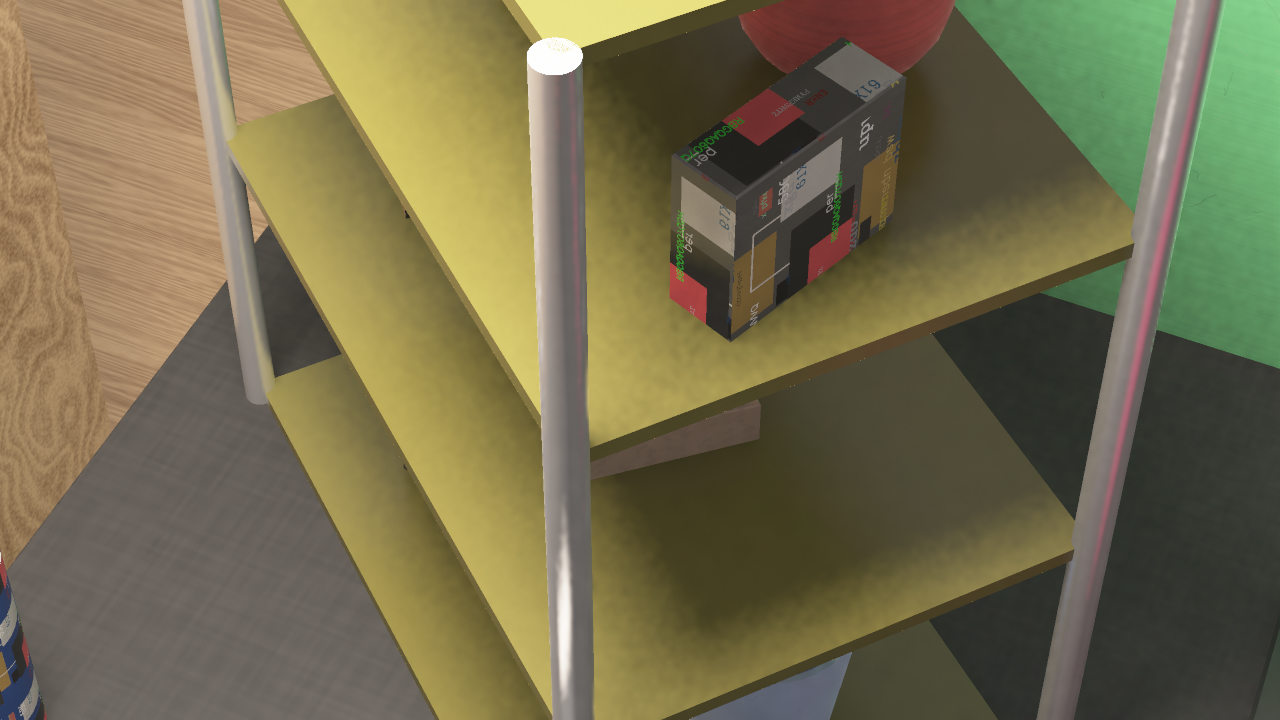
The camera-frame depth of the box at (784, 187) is 91 cm.
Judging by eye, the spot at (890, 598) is 109 cm from the camera.
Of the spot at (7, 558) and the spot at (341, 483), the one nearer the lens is the spot at (341, 483).
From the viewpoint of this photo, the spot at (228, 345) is 143 cm away.
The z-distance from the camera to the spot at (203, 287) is 264 cm.
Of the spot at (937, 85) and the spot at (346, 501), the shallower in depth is the spot at (937, 85).
